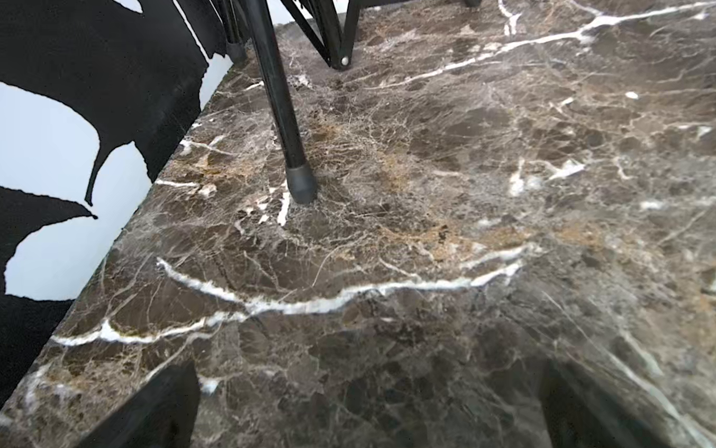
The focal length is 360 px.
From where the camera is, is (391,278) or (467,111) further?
(467,111)

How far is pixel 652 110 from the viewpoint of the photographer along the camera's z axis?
0.661 feet

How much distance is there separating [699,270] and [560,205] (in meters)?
0.060

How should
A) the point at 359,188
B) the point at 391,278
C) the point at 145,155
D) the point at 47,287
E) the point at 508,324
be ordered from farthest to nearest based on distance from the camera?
1. the point at 145,155
2. the point at 47,287
3. the point at 359,188
4. the point at 391,278
5. the point at 508,324

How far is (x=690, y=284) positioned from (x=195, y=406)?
0.192 meters

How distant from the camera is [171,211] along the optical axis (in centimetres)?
28.2

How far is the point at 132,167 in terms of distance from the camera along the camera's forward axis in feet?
1.102

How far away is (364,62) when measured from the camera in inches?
12.76

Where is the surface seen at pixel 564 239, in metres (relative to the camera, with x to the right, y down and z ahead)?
(0.104, 0.006, 0.177)

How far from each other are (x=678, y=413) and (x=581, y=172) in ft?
0.364

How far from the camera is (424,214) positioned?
21.0cm

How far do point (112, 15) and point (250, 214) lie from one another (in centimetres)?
24.2

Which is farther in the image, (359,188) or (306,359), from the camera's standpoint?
(359,188)

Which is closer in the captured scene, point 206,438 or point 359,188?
point 206,438

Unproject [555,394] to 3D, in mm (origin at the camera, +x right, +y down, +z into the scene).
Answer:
(53, 42, 98)

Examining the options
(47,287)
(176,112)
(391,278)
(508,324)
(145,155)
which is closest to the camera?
(508,324)

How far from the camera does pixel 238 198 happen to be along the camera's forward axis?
0.875ft

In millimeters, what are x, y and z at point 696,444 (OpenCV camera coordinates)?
(116, 69, 126)

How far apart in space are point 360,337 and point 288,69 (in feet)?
0.914

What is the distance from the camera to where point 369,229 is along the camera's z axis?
0.708 feet

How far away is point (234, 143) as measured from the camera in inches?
12.21

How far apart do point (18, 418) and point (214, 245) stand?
0.126 meters

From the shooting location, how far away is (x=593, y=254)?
16.9 centimetres
